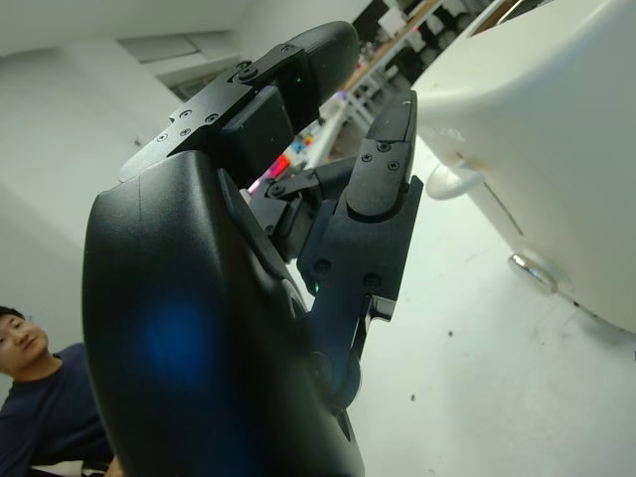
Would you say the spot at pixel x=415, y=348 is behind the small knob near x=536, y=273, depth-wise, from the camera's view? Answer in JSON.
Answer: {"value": true}
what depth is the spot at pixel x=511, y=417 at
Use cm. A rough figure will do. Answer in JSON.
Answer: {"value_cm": 17}
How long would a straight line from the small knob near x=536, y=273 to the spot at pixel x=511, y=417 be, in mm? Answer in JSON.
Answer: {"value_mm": 87}
